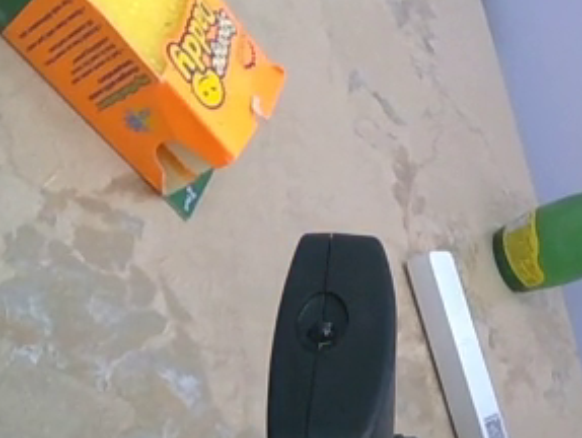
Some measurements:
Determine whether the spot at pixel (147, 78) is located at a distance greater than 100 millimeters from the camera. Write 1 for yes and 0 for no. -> 1
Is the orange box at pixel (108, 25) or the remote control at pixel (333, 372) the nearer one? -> The remote control.
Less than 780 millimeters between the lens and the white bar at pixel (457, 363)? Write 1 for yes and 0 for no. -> 1
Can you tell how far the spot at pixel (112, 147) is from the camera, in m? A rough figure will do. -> 0.35 meters.
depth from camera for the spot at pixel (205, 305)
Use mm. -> 357 millimeters.
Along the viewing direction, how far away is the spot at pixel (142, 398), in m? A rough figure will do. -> 0.31 meters.
